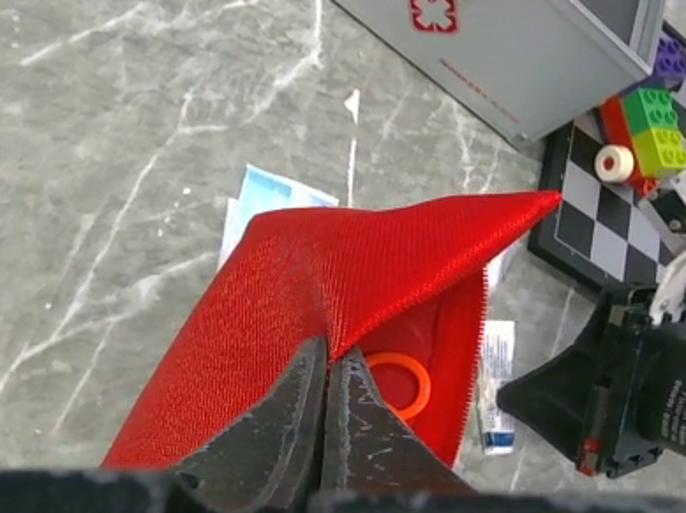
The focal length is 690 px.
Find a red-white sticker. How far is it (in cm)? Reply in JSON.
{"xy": [431, 11], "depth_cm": 44.6}
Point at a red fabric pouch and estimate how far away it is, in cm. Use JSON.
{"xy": [330, 272], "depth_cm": 17.0}
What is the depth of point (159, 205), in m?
0.364
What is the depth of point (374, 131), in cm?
45.5
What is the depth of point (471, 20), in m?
0.440
